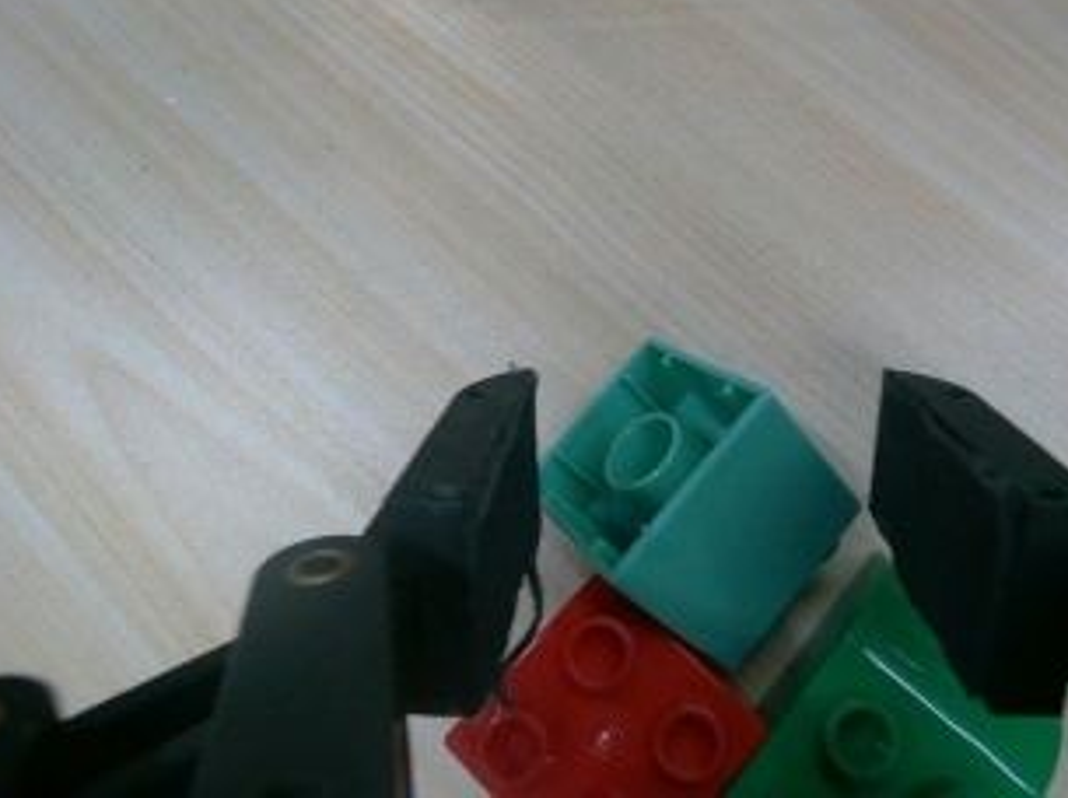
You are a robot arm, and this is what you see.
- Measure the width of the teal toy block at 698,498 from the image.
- 4.2 centimeters
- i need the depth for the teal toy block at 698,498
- 9.7 centimeters
